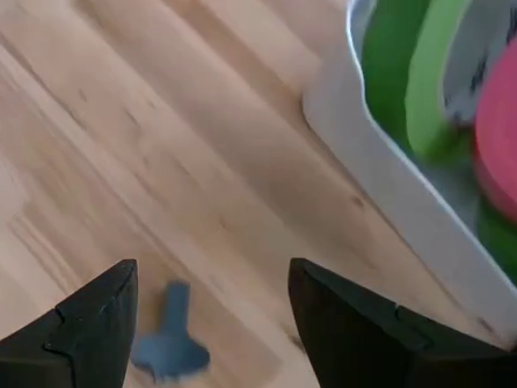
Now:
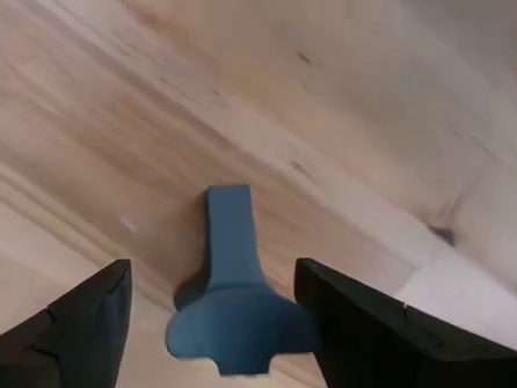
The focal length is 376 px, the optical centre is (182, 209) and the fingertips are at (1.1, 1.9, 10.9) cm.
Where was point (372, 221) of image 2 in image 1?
[255, 324]
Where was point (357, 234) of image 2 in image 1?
[242, 328]
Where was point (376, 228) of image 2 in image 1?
[257, 330]
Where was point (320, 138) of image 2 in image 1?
[228, 266]
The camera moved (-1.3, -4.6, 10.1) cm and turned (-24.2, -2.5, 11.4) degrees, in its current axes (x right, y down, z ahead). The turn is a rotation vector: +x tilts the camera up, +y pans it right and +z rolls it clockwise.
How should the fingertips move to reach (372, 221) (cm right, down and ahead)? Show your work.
Match in image 1: (255, 324)
Lens distortion: small
With the camera's turn undone = (255, 324) rotated by (24.2, 2.5, -11.4) degrees = (275, 145)
Disparity in x = 275 - 372 = -97 px
Pixels from centre = 275 - 182 = 93 px
Depth = (focal length × move right - pixels from centre × move ahead) / disparity = (376 × (-1.3) - 93 × 10.1) / (-97) = (-488.8 - 939.3) / (-97) = -1428.1 / (-97) = 14.7 cm
Right of the camera = (x - centre x) × depth / focal length = (372 - 182) × 14.7 / 376 = 7.4 cm
Down from the camera = (y - centre y) × depth / focal length = (221 - 209) × 14.7 / 376 = 0.5 cm
Offset = (right, down, depth) - fingertips = (7.4, 0.5, 14.7) - (1.1, 1.9, 10.9) = (6.3, -1.4, 3.8) cm
If I closed now, would that point be between the fingertips? no
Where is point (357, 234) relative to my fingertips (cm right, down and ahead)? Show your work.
Match in image 1: (242, 328)
Lens distortion: small
With the camera's turn undone = (242, 328) rotated by (24.2, 2.5, -11.4) degrees = (263, 151)
Disparity in x = 263 - 357 = -94 px
Pixels from centre = 263 - 182 = 81 px
Depth = (focal length × move right - pixels from centre × move ahead) / disparity = (376 × (-1.3) - 81 × 10.1) / (-94) = (-488.8 - 818.1) / (-94) = -1306.9 / (-94) = 13.9 cm
Right of the camera = (x - centre x) × depth / focal length = (357 - 182) × 13.9 / 376 = 6.5 cm
Down from the camera = (y - centre y) × depth / focal length = (234 - 209) × 13.9 / 376 = 0.9 cm
Offset = (right, down, depth) - fingertips = (6.5, 0.9, 13.9) - (1.1, 1.9, 10.9) = (5.4, -1.0, 3.0) cm
If I closed now, would that point be between the fingertips? no
